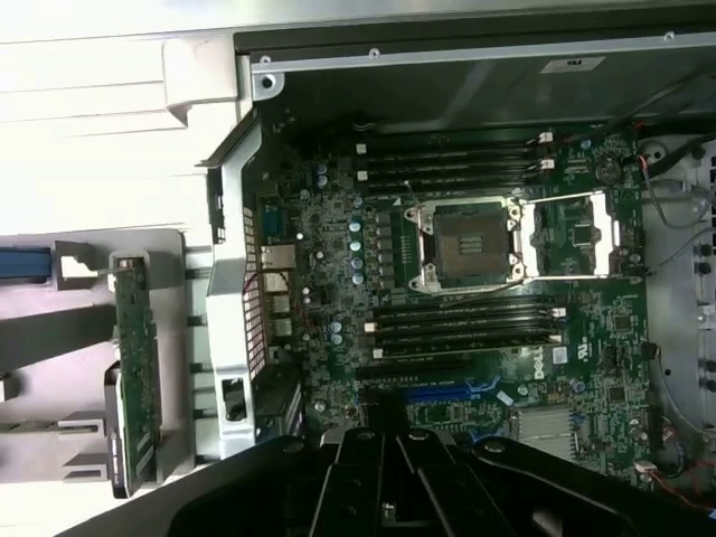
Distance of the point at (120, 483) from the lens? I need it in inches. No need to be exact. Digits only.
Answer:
12
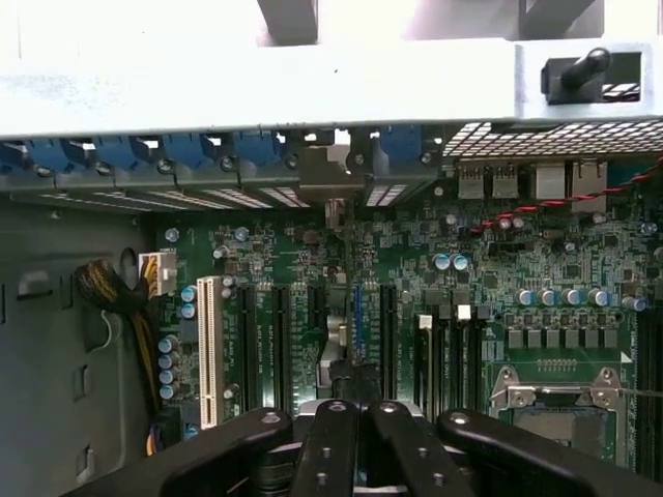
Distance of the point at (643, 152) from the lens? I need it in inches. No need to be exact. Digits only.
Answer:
7
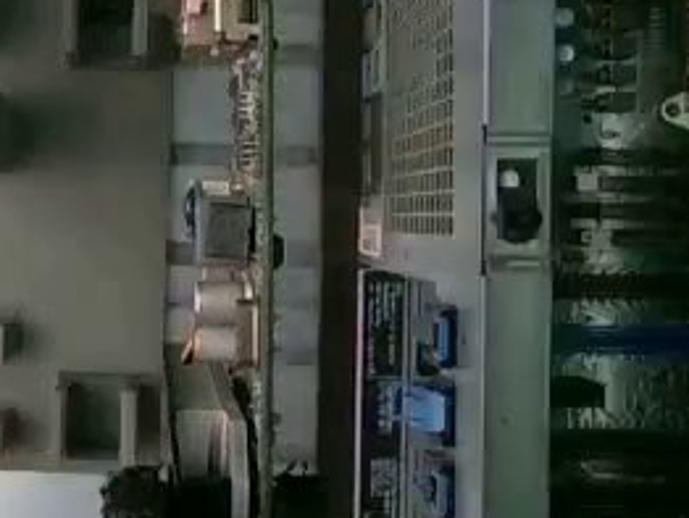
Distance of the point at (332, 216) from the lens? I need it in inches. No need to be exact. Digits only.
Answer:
16
